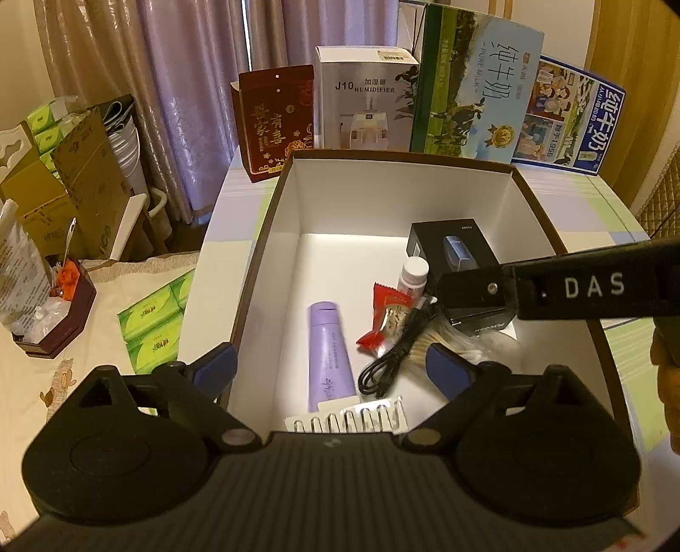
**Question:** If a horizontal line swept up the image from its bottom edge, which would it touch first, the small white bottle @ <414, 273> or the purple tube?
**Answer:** the purple tube

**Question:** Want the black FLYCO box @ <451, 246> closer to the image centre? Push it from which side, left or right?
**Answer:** right

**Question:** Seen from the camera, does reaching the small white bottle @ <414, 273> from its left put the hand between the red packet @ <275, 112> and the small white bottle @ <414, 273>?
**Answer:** yes

